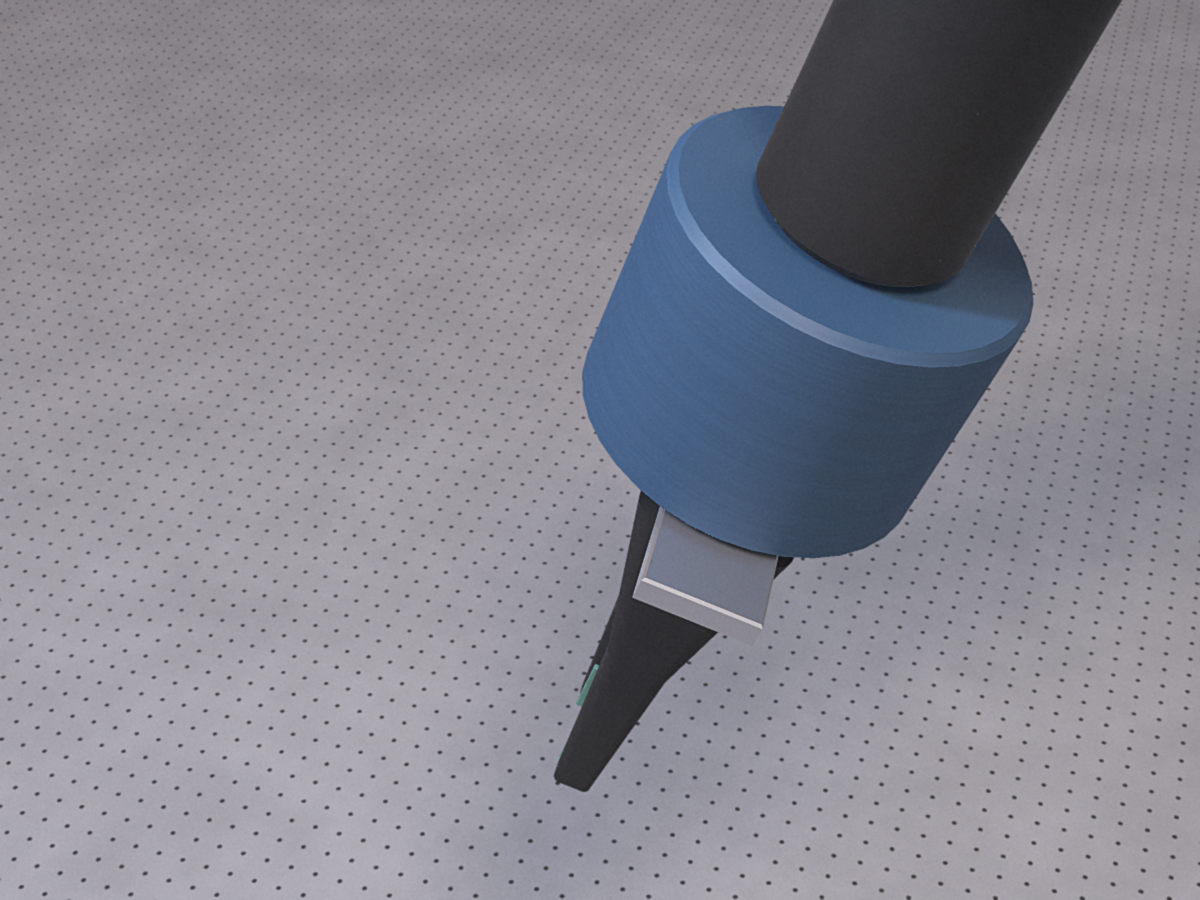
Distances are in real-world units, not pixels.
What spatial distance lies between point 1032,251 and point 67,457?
732mm

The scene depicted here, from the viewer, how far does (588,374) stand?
0.325m

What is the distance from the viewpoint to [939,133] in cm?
26.5

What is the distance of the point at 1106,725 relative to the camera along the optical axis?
0.906 metres

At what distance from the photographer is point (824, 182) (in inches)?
10.96

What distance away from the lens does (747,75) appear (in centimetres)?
155.2

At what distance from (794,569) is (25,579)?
18.17 inches

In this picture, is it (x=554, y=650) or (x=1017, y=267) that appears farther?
(x=554, y=650)

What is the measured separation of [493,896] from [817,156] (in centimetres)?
60.9

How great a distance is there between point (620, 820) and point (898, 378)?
0.609 meters

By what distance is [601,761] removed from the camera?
1.272 ft

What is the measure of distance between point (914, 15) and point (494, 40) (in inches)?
55.39

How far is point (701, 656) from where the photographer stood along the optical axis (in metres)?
0.949

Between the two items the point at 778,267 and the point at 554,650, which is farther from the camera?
the point at 554,650

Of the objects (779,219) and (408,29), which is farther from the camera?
(408,29)

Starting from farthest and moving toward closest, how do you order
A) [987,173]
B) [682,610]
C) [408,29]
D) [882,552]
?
[408,29] > [882,552] > [682,610] > [987,173]

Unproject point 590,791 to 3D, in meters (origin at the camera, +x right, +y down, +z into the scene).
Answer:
(-0.005, 0.178, 0.871)

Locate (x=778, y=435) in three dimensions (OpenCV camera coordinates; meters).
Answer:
(0.031, -0.003, 0.292)

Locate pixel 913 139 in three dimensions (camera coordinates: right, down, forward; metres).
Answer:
(0.050, -0.049, 0.267)

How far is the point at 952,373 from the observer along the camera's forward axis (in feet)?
0.934

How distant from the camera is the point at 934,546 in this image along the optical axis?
1.024m

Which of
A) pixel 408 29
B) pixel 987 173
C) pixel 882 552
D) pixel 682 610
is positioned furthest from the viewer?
pixel 408 29
